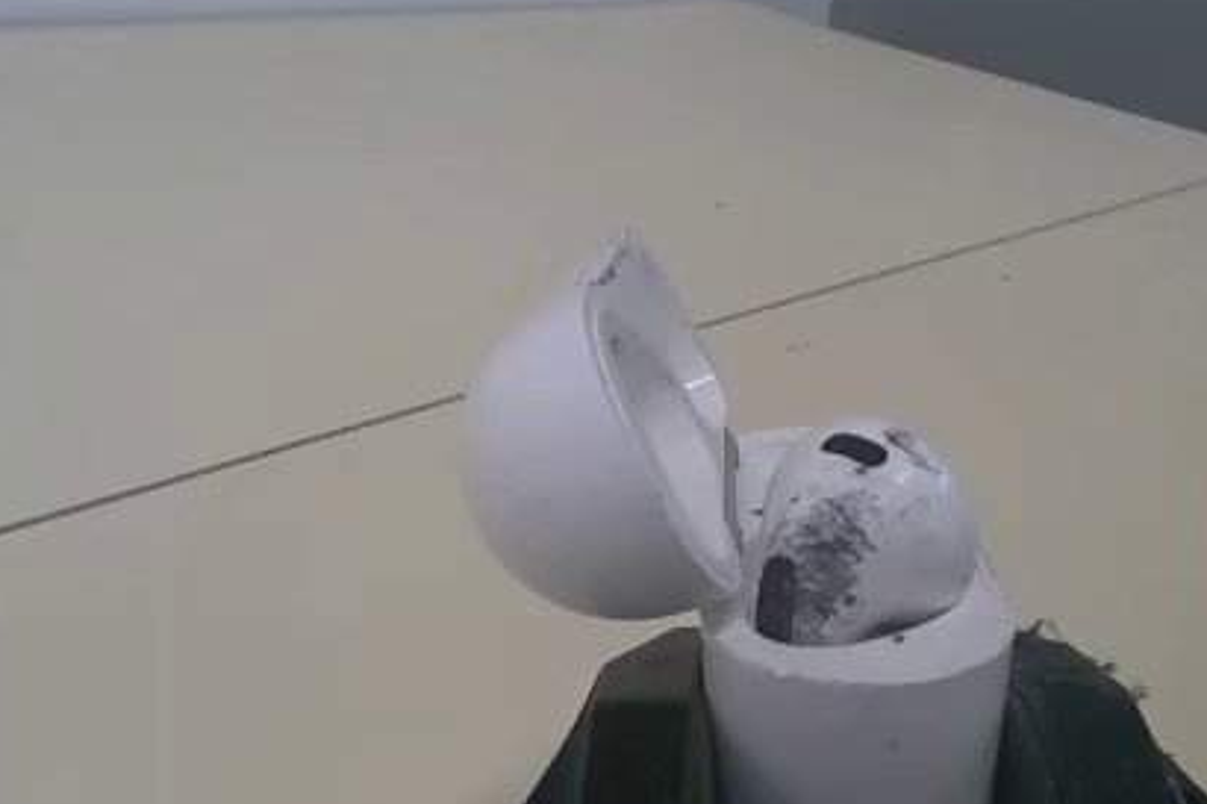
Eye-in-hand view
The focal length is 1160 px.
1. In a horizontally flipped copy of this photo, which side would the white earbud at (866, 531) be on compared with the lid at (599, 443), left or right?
left
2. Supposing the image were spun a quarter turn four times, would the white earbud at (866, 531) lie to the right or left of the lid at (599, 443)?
right
